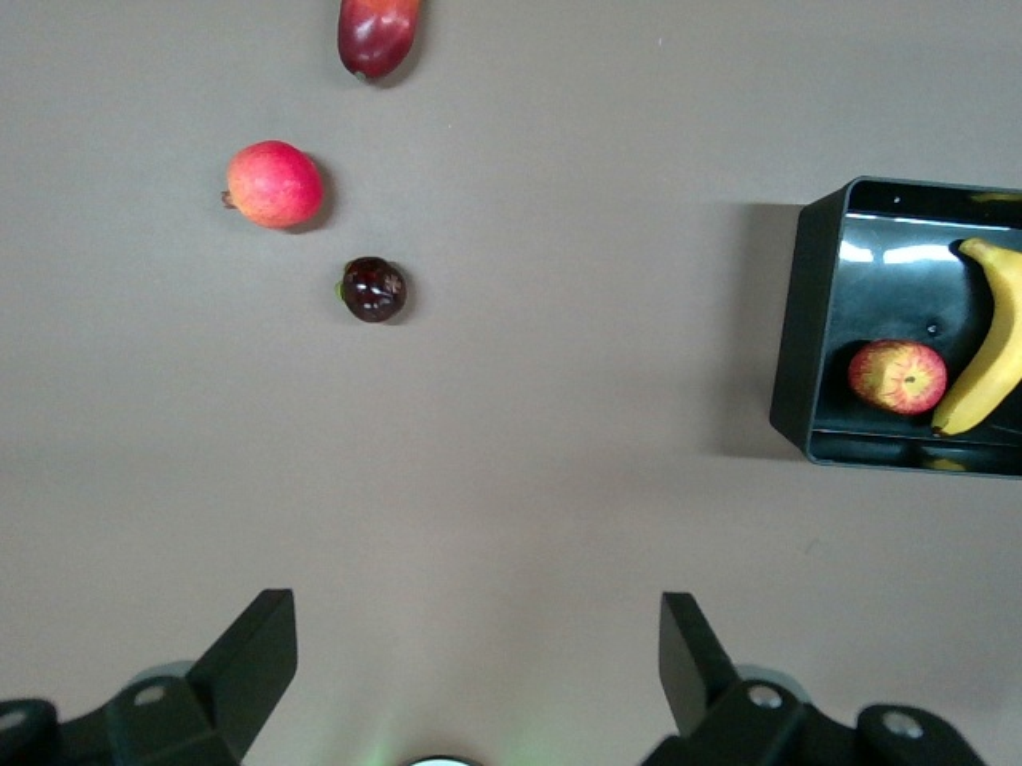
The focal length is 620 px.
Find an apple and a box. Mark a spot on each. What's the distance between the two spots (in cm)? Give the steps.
Apple: at (898, 379), depth: about 55.3 cm
Box: at (794, 319), depth: about 58.7 cm
Difference in the image plane: about 9.8 cm
Depth difference = 58.7 - 55.3 = 3.4 cm
Total distance = sqrt(difference in the image plane^2 + depth difference^2) = sqrt(9.8^2 + 3.4^2) = 10.4 cm
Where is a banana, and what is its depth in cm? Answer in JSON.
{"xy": [989, 342], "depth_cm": 59.4}
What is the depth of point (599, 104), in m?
0.580
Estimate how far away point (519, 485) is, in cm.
64.2
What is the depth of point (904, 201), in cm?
54.8
